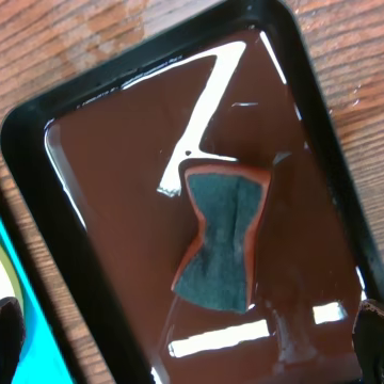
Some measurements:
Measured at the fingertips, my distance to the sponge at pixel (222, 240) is 4.9 in.
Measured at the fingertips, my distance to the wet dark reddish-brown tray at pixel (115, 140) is 6.6 in.
